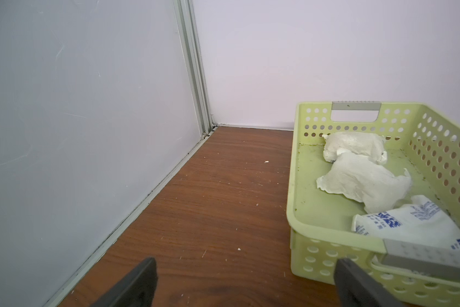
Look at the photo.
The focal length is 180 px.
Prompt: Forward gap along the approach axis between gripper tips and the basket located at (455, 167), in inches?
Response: 5.8 inches

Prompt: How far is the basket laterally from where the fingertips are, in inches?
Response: right by 10.9 inches

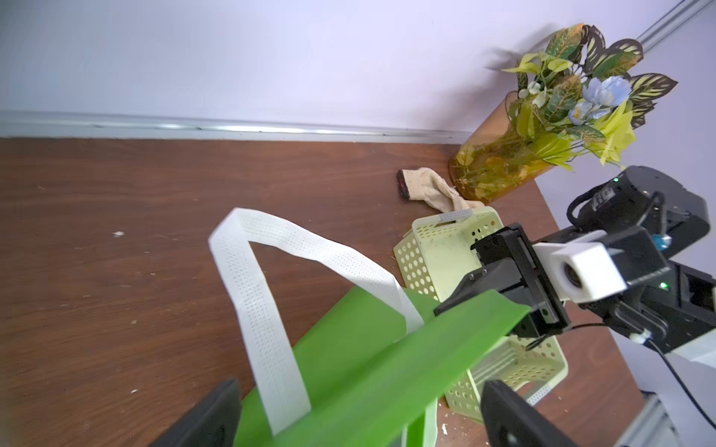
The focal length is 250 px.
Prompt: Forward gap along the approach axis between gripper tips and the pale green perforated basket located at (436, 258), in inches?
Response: 14.5 inches

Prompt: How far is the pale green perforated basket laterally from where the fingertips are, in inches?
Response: right by 6.1 inches

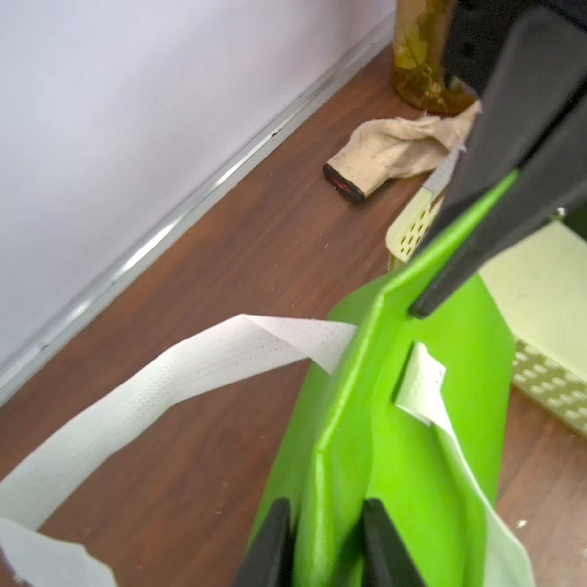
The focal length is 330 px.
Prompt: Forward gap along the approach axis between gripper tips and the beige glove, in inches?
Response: 14.3 inches

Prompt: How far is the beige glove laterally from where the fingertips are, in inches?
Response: right by 3.4 inches

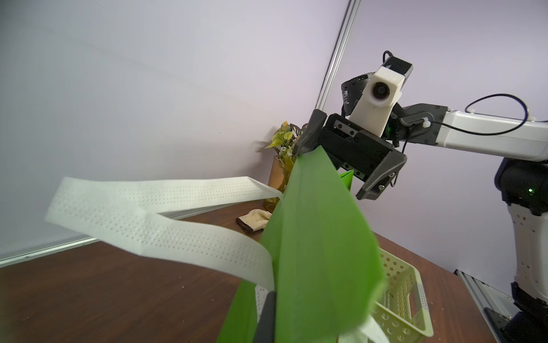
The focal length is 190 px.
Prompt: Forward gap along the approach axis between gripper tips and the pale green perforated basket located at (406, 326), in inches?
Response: 3.9 inches

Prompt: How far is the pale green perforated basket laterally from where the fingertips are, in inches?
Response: right by 7.6 inches

